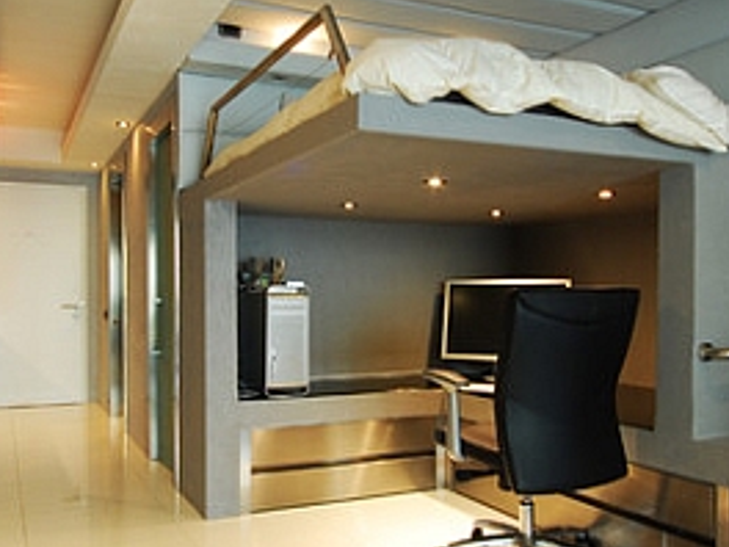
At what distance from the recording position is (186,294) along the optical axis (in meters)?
4.11

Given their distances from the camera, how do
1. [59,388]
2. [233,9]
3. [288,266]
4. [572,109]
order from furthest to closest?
[59,388] > [288,266] > [233,9] > [572,109]

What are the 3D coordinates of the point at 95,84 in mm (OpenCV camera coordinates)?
(-1662, -1159, 4260)

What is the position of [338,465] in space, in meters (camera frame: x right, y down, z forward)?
(-0.16, 1.12, 4.03)

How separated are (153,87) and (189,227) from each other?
933 mm

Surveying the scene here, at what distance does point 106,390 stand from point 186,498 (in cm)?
340

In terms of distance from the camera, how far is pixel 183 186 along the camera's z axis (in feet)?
13.7

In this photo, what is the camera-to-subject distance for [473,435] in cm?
387

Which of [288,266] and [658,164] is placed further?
[288,266]

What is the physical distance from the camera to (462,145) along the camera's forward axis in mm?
2484

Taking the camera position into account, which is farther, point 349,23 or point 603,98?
point 349,23

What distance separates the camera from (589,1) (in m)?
3.97

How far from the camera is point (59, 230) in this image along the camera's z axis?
7.29 meters

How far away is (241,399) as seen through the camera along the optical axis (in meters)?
3.77

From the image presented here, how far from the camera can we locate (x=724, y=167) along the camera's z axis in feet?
9.32

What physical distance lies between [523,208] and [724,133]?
1559 mm

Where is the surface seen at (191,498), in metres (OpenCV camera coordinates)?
(-0.99, 1.29, 3.93)

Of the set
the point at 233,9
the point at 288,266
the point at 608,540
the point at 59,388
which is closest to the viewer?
the point at 608,540

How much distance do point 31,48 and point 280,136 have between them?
2289 mm

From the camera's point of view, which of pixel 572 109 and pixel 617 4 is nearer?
pixel 572 109

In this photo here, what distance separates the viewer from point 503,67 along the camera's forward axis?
2367 mm

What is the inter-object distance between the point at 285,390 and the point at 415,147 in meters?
1.83

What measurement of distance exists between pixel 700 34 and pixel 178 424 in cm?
373
